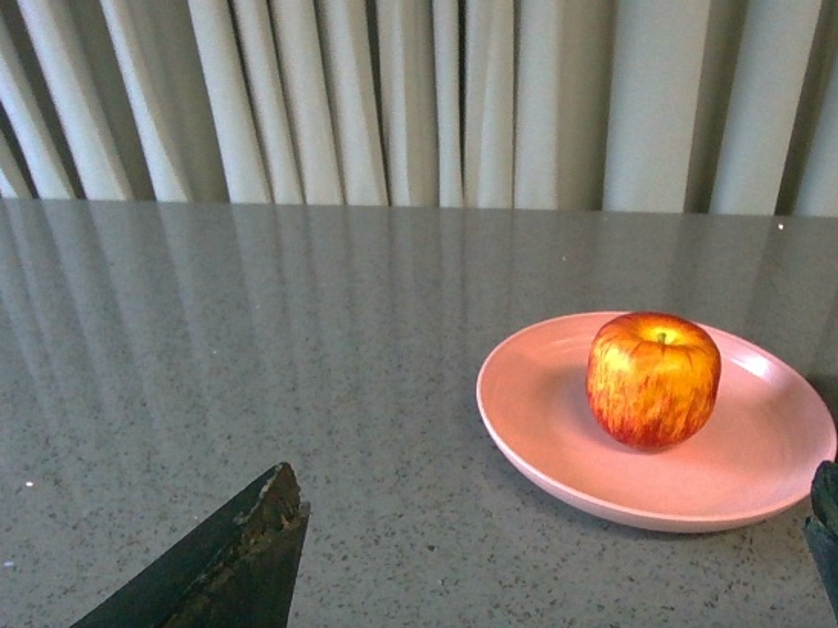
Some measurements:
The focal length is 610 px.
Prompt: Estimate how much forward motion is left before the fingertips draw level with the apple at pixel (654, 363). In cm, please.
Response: Around 17.8 cm forward.

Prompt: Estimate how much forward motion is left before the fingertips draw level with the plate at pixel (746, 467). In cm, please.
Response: Around 16.9 cm forward.

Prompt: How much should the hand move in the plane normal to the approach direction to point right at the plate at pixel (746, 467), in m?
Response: The gripper should go 0.128 m right and 0.150 m down.

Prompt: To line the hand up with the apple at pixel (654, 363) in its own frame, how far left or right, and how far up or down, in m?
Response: To center the apple at pixel (654, 363) on the tool axis, the gripper moves 0.073 m right and 0.090 m down.

